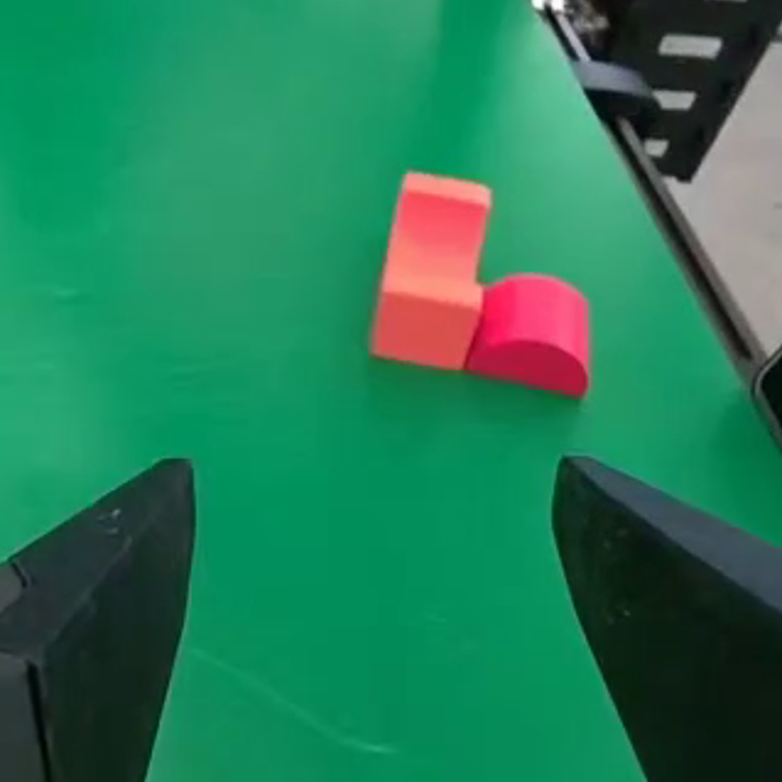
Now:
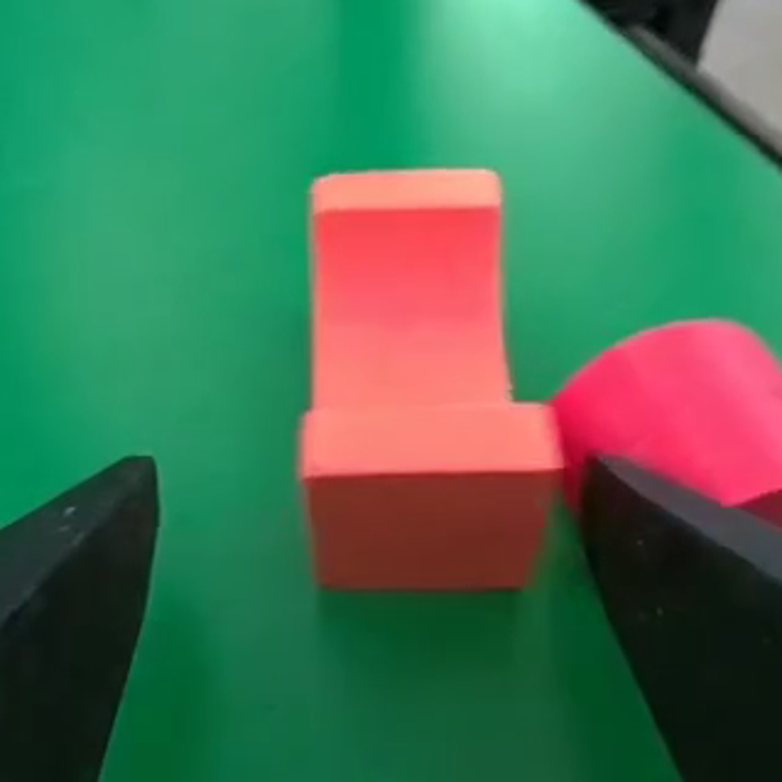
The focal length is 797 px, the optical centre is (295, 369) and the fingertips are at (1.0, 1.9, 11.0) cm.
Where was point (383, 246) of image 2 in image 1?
[423, 216]
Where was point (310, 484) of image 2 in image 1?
[383, 294]
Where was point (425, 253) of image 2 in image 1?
[441, 223]
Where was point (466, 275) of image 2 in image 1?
[457, 235]
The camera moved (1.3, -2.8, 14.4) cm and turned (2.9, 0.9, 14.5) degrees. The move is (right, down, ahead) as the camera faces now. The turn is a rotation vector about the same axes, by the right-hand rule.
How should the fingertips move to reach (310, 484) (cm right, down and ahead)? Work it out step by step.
Match in image 1: (383, 294)
Lens distortion: small
With the camera's turn undone = (383, 294) rotated by (-2.9, -0.9, -14.5) degrees = (354, 316)
Shift in y = 316 - 484 = -168 px
Pixels from centre = 316 - 369 = -53 px
Depth = (focal length × move down - pixels from centre × move ahead) / shift = (797 × (-2.8) - (-53) × 14.4) / (-168) = (-2231.6 - (-763.2)) / (-168) = -1468.4 / (-168) = 8.7 cm
Right of the camera = (x - centre x) × depth / focal length = (310 - 295) × 8.7 / 797 = 0.2 cm
Down from the camera = (y - centre y) × depth / focal length = (484 - 369) × 8.7 / 797 = 1.3 cm
Offset = (right, down, depth) - fingertips = (0.2, 1.3, 8.7) - (1.0, 1.9, 11.0) = (-0.8, -0.6, -2.3) cm
If I closed now, would that point be between the fingertips? maybe
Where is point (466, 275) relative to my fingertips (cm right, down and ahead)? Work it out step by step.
Match in image 1: (457, 235)
Lens distortion: small
With the camera's turn undone = (457, 235) rotated by (-2.9, -0.9, -14.5) degrees = (410, 242)
Shift in x = 410 - 466 = -56 px
Pixels from centre = 410 - 295 = 115 px
Depth = (focal length × move right - pixels from centre × move ahead) / shift = (797 × 1.3 - 115 × 14.4) / (-56) = (1036.1 - 1656) / (-56) = -619.9 / (-56) = 11.1 cm
Right of the camera = (x - centre x) × depth / focal length = (466 - 295) × 11.1 / 797 = 2.4 cm
Down from the camera = (y - centre y) × depth / focal length = (275 - 369) × 11.1 / 797 = -1.3 cm
Offset = (right, down, depth) - fingertips = (2.4, -1.3, 11.1) - (1.0, 1.9, 11.0) = (1.4, -3.2, 0.1) cm
If I closed now, would that point be between the fingertips? no
